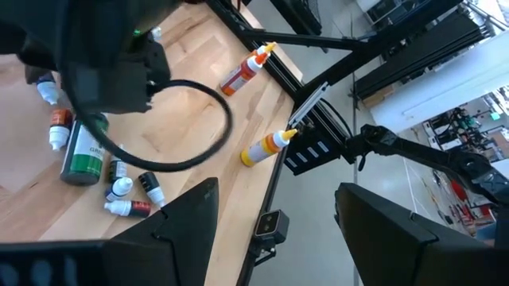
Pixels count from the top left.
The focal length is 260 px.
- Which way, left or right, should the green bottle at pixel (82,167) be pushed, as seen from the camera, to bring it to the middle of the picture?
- right
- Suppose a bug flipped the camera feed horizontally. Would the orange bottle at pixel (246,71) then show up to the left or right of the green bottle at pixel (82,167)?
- left
